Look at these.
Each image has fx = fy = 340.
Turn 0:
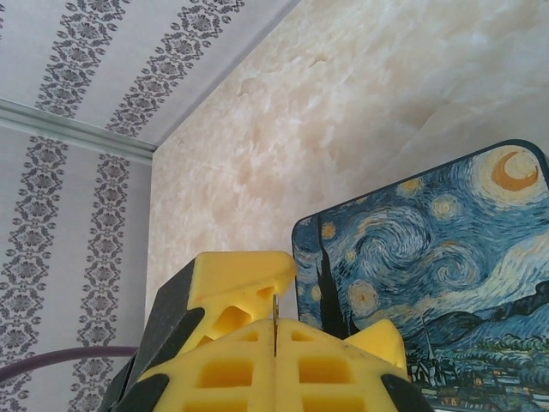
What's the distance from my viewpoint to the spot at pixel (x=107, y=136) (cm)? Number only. 77.0
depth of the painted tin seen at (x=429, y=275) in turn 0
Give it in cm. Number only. 18.9
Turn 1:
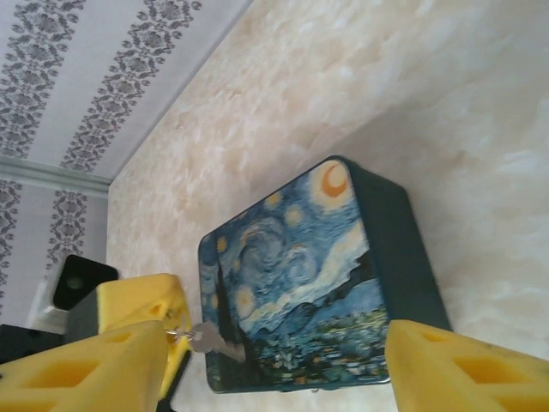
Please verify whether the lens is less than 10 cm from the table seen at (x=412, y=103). No.
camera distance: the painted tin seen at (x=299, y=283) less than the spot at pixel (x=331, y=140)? Yes.
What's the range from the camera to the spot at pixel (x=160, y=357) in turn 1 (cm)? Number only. 9.1
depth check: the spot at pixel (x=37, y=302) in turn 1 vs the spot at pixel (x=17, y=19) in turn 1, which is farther spot at pixel (x=17, y=19) in turn 1
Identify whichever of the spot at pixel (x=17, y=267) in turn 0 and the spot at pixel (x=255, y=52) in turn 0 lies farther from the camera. spot at pixel (x=17, y=267) in turn 0
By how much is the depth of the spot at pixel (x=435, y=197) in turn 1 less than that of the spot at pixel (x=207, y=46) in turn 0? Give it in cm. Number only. 33.6
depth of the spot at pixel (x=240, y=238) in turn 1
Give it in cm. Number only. 26.4
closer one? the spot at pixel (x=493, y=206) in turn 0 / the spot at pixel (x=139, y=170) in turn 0 spot at pixel (x=493, y=206) in turn 0
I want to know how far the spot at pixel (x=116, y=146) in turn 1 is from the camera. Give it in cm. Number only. 74.9
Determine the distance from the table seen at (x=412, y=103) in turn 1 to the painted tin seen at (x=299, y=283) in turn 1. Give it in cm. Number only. 16.2
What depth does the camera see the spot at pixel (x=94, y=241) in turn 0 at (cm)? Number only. 71.0
